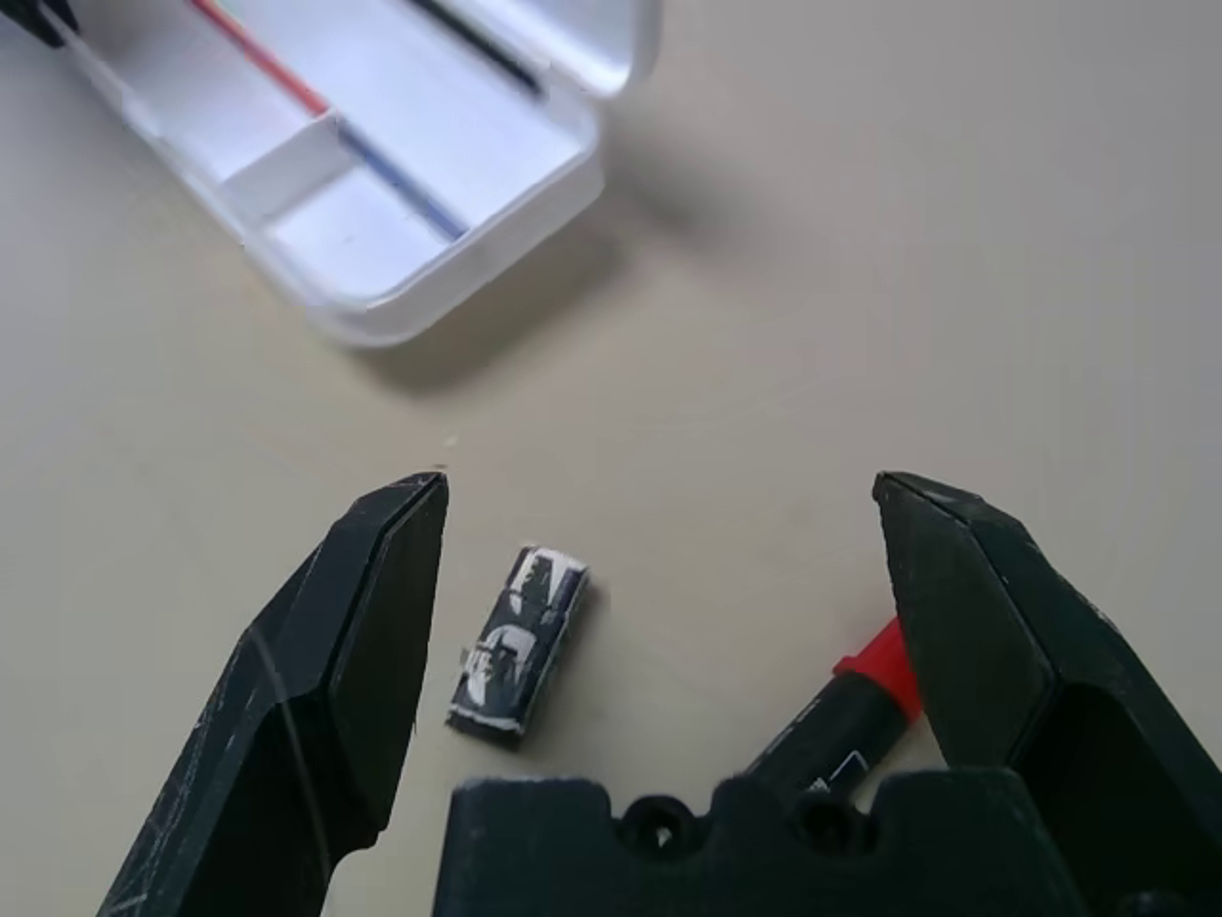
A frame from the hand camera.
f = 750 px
How far should the jaws open to grab the black-and-silver clip? Tell me briefly.
=> Probably around 0.017 meters.
What is the length of the black-and-silver clip at its widest or tallest, whichever is longer? Tell me briefly.
=> I'd say 0.041 meters.
I'd like to know the distance between the black-and-silver clip and the red marker. Tell me briefly.
=> Around 0.075 meters.
